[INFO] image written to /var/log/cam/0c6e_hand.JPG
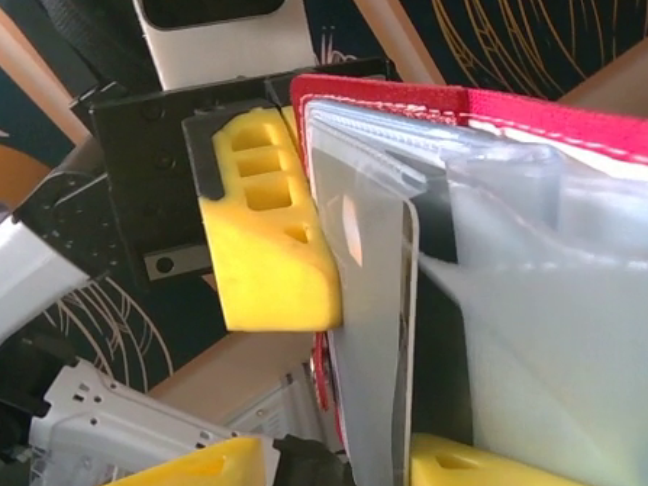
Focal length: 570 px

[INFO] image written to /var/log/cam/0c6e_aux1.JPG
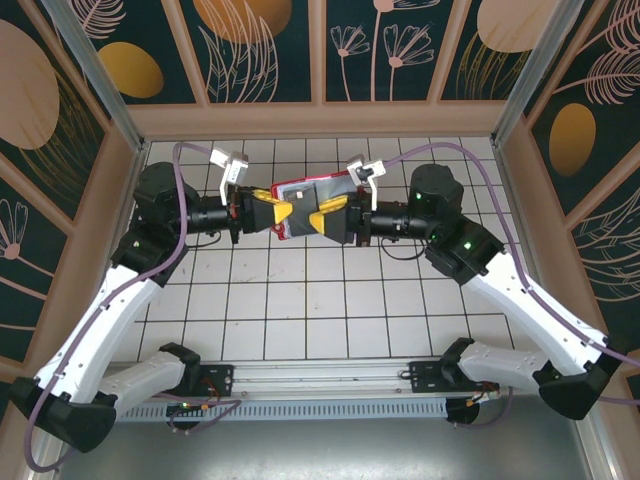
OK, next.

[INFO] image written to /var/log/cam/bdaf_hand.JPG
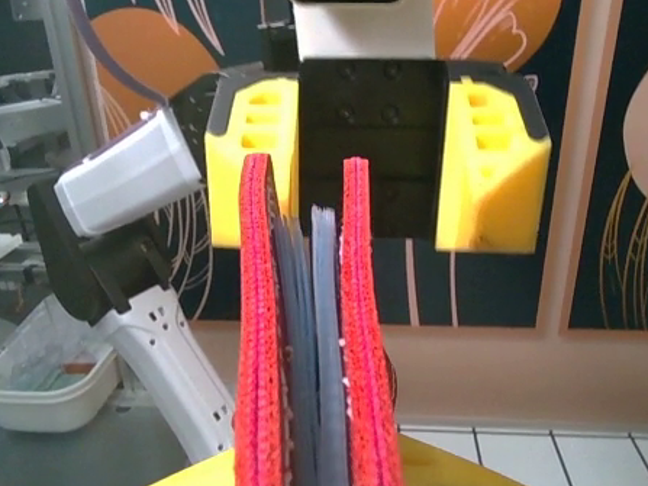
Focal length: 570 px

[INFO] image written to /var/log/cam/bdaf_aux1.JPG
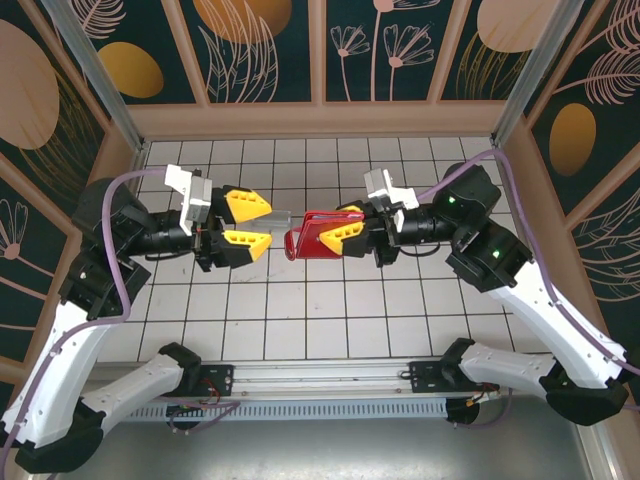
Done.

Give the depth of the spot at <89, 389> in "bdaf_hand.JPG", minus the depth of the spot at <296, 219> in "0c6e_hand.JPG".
25.5 in.
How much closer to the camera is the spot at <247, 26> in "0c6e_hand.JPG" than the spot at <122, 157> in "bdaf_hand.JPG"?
8.8 in.
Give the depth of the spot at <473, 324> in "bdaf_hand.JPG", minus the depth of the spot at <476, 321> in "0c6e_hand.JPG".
28.2 in.
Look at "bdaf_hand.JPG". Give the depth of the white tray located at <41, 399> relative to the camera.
28.8 in.
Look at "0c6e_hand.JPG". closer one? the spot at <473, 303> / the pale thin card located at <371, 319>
The spot at <473, 303>.
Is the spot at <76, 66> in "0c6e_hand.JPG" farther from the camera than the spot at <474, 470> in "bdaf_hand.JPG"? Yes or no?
Yes.
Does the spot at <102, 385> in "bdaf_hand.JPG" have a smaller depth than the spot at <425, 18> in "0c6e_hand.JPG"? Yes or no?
No.
